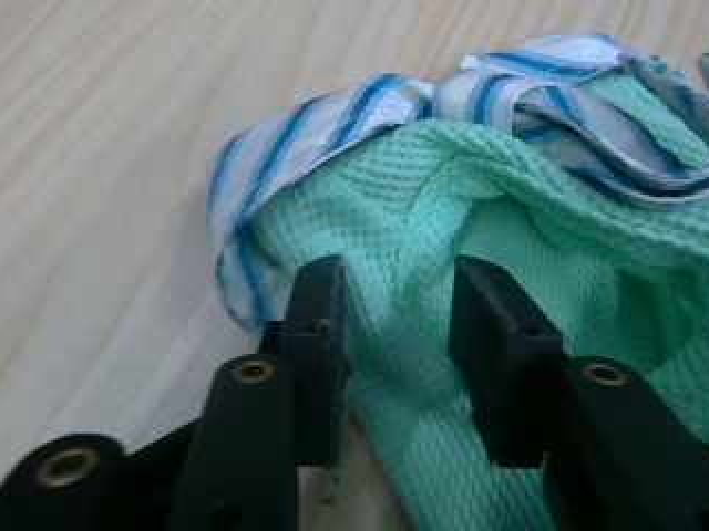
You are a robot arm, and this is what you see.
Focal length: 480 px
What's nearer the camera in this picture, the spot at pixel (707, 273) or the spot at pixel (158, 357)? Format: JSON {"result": "spot at pixel (707, 273)"}
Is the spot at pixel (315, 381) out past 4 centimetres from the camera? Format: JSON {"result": true}
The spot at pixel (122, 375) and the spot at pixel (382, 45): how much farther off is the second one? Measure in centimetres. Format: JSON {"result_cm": 4.0}
